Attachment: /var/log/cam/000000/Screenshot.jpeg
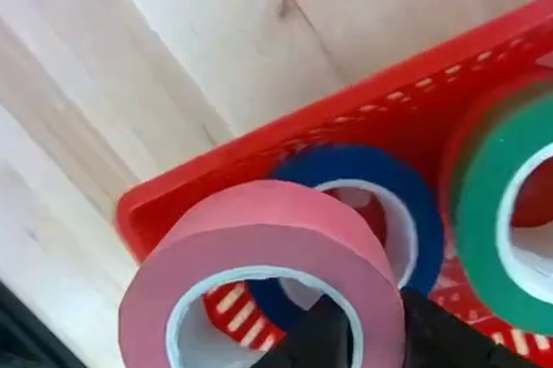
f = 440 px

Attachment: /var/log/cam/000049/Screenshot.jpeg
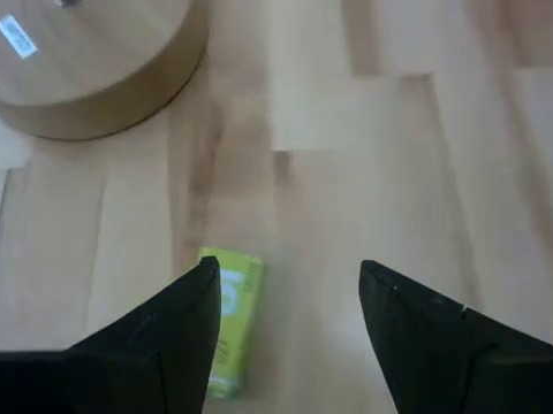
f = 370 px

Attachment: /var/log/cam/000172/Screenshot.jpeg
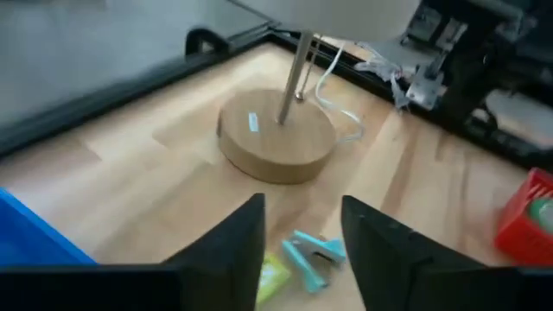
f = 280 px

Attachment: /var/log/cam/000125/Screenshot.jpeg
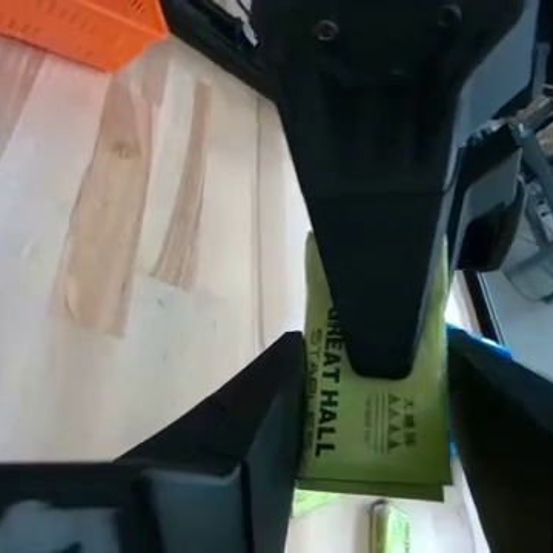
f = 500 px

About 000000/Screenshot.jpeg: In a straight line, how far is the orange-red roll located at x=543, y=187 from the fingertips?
The distance from the fingertips to the orange-red roll located at x=543, y=187 is 7.8 cm.
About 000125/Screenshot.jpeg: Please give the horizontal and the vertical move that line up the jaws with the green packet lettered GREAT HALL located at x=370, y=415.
The alignment correction needed for the green packet lettered GREAT HALL located at x=370, y=415 in the gripper's own frame is 0.5 cm to the left and 0.1 cm down.
